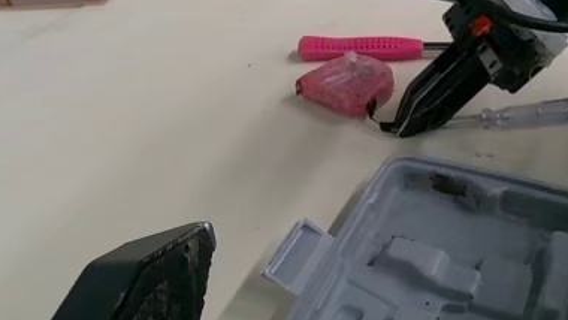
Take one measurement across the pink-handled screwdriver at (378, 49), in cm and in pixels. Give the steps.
Physical span ≈ 10.0 cm
Opposite edges: (298, 49), (425, 49)
Span in pixels = 425 - 298 = 127 px
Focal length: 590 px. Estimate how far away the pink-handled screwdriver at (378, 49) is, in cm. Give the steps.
Distance from the camera = focal length · physical span / span in pixels = 590 · 10.0 / 127 = 46.5 cm
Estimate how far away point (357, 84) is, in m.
0.415
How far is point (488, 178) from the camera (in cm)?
32.6
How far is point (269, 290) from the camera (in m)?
0.289
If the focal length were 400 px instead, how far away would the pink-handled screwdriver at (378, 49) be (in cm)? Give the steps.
Distance from the camera = focal length · physical span / span in pixels = 400 · 10.0 / 127 = 31.5 cm
